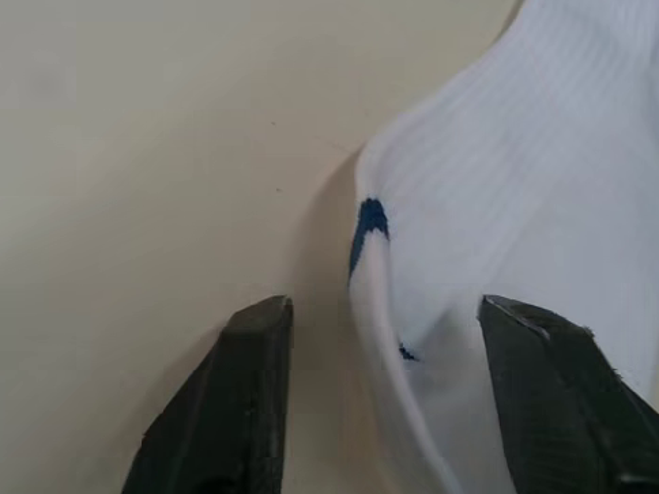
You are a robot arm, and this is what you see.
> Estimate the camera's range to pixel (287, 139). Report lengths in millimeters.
About 118 millimeters
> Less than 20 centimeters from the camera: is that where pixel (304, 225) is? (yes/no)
Yes
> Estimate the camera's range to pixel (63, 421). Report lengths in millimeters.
About 85 millimeters
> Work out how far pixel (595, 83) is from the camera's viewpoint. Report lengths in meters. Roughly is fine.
About 0.16 meters
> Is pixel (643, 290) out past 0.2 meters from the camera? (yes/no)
No
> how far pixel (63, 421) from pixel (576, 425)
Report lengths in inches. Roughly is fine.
About 3 inches
